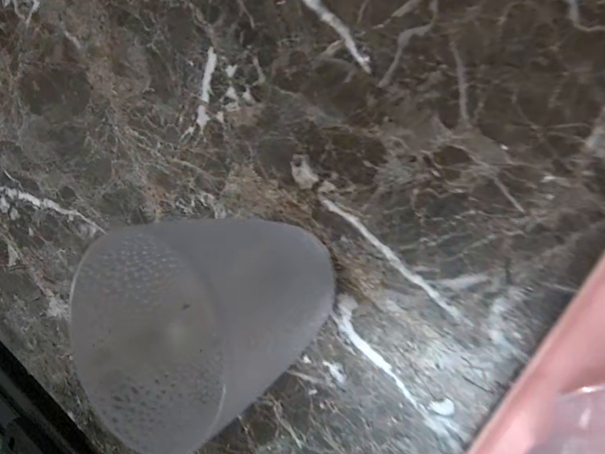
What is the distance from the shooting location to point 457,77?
0.219m

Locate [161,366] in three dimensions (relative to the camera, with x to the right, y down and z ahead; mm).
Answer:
(-47, 44, 187)

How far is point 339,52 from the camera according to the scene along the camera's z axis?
24.4cm

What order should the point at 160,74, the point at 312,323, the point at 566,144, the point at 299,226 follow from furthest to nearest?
the point at 160,74
the point at 299,226
the point at 312,323
the point at 566,144

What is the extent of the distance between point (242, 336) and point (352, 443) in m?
0.117

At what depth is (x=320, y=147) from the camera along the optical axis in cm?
25.6

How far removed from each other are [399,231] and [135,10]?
0.190 m

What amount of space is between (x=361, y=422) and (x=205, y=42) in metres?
0.197

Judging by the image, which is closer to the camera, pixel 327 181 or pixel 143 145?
pixel 327 181

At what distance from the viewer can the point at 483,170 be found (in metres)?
0.218

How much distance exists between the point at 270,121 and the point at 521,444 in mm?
176

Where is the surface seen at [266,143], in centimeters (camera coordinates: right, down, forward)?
(-1.7, -4.0, 27.1)

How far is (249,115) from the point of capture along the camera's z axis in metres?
0.275

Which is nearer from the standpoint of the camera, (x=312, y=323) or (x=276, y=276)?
(x=276, y=276)

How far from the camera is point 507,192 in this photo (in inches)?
8.43

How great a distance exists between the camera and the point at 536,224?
21.0 centimetres

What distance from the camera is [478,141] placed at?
21.8 centimetres

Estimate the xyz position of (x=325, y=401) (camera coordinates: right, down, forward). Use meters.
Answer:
(0.012, 0.081, 0.273)

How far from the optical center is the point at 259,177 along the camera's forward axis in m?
0.276

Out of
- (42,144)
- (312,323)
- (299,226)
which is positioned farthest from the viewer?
(42,144)

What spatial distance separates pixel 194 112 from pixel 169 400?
155mm

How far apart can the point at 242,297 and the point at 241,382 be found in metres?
0.026
